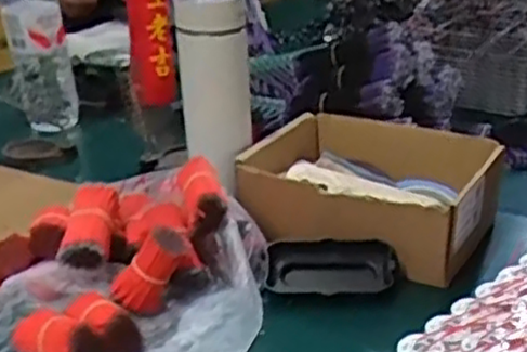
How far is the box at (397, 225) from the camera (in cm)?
79.5
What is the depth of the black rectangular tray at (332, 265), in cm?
71.2
